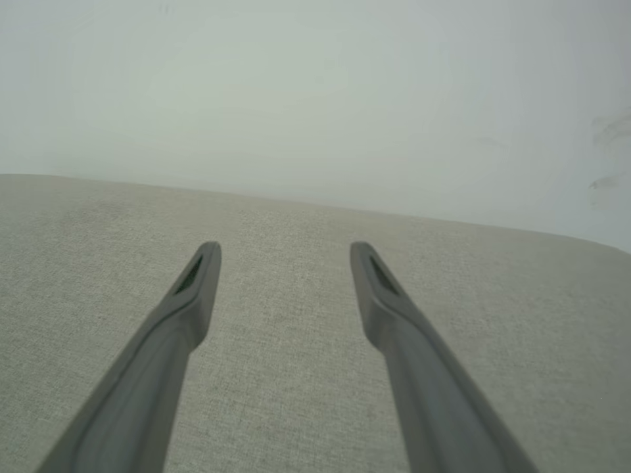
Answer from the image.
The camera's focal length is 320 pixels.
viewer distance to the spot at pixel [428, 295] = 12 inches
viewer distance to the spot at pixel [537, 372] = 10 inches
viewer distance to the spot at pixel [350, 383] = 9 inches
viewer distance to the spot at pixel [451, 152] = 22 inches
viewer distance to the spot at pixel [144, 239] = 14 inches
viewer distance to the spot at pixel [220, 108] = 23 inches
